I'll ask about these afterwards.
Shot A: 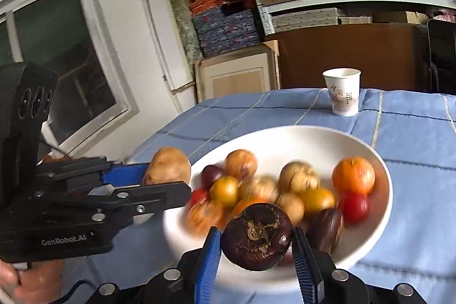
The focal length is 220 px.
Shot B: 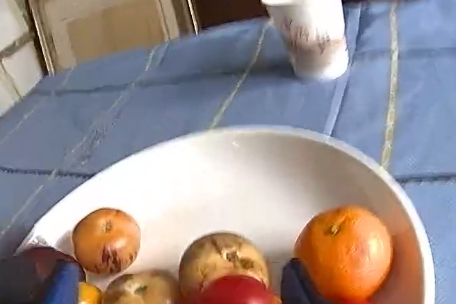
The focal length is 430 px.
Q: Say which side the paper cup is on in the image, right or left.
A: Right
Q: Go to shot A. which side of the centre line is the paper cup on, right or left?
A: Right
